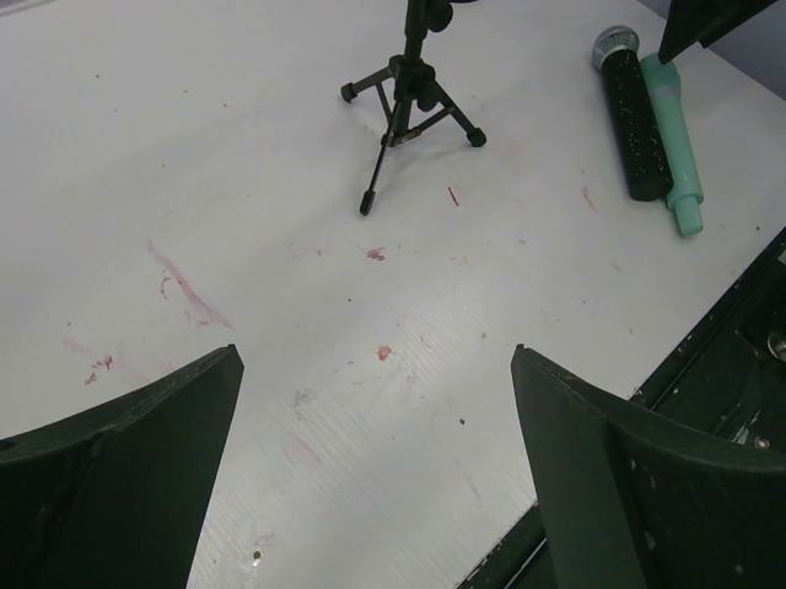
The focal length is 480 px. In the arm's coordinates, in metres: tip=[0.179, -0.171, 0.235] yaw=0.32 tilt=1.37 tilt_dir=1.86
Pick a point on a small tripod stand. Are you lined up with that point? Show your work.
Small tripod stand: at (432, 95)
Where the gripper would land if lowered straight down: (353, 474)
Gap right in the image: about 0.053 m
Gap up in the image: about 0.294 m
Image right, in the arm's axes = (cos(yaw), sin(yaw)) = (cos(0.32), sin(0.32)) = (0.949, 0.315)
Image up, in the arm's axes = (-sin(yaw), cos(yaw)) = (-0.315, 0.949)
Move = gap right * image right + gap up * image up = 0.053 * (0.949, 0.315) + 0.294 * (-0.315, 0.949) = (-0.042, 0.296) m
New position = tip + move = (0.179, -0.171) + (-0.042, 0.296) = (0.137, 0.125) m
Distance to move = sqrt((-0.042)^2 + 0.296^2) = 0.299 m
Lined up (within 0.02 m)? 0.299 >= 0.02, so no
